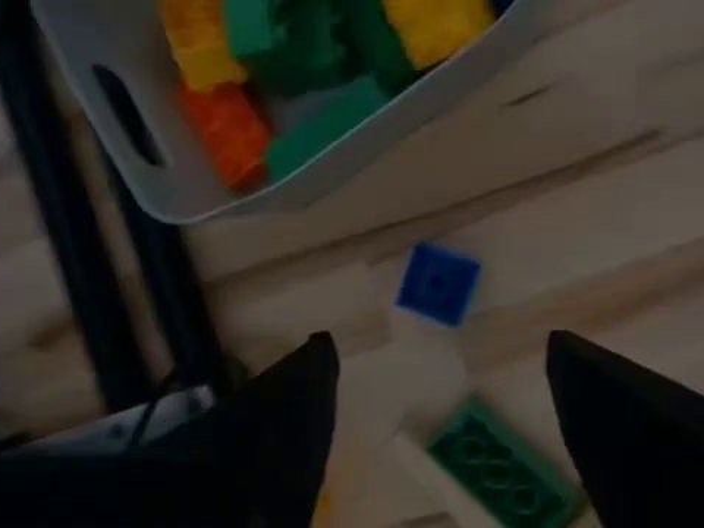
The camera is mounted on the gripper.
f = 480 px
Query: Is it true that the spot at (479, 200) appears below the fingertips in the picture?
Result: No.
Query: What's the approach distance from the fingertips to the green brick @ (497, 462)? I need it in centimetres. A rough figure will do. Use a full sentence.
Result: Counting only the direction the gripper points, the green brick @ (497, 462) is ahead of the jaw tips by 8 cm.
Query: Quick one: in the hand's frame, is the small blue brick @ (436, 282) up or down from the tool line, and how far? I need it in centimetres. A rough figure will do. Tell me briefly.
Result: It's 3 cm down in the gripper's frame.
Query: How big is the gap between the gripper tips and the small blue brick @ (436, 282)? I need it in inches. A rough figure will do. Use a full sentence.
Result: The Euclidean distance from the gripper fingertips to the small blue brick @ (436, 282) is 5 in.
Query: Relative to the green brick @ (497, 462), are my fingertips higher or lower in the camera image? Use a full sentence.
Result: The fingertips are higher in the camera image.
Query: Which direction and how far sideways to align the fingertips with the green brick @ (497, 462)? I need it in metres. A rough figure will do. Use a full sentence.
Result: The side offset from the fingertips to the green brick @ (497, 462) works out to 0.03 m right.
